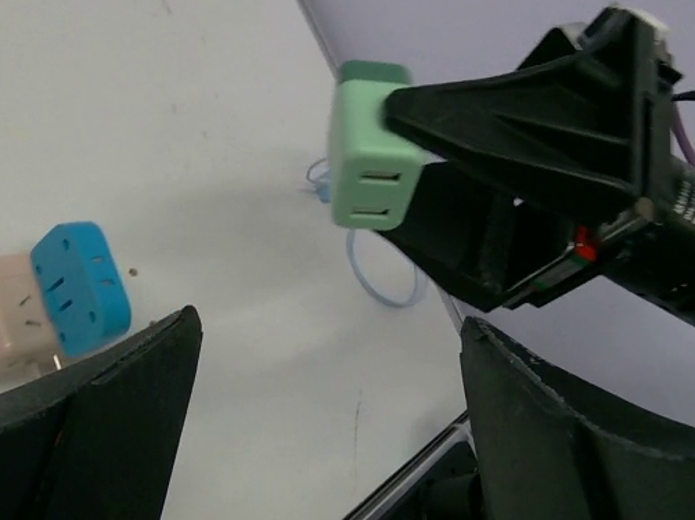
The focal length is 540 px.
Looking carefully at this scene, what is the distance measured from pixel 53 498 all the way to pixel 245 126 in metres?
0.532

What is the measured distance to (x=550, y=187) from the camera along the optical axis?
16.6 centimetres

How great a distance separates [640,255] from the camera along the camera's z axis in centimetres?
20.7

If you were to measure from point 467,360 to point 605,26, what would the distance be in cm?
15.4

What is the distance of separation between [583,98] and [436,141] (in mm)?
70

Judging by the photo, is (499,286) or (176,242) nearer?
(499,286)

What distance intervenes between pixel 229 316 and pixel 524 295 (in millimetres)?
300

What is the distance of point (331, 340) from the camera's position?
0.533m

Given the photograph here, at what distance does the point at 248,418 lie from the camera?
17.00 inches

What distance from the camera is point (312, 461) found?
45.7 cm

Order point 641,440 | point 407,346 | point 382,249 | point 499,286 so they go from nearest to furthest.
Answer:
point 641,440
point 499,286
point 407,346
point 382,249

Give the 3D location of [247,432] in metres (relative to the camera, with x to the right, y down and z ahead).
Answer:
(-0.079, 0.136, 0.425)

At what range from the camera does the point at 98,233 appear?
28.0 cm

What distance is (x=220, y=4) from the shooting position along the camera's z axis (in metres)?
0.633

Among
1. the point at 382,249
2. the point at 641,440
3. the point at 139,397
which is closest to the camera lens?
the point at 641,440

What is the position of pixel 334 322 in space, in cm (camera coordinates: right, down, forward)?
(-1.3, 6.3, 54.7)

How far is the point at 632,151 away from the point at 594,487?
134mm

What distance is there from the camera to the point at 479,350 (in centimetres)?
12.8

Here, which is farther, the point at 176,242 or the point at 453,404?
the point at 453,404

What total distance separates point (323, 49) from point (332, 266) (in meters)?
0.361

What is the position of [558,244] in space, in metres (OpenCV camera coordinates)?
(0.077, -0.006, 0.196)

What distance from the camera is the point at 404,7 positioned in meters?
0.751

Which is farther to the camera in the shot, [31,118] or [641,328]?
[641,328]
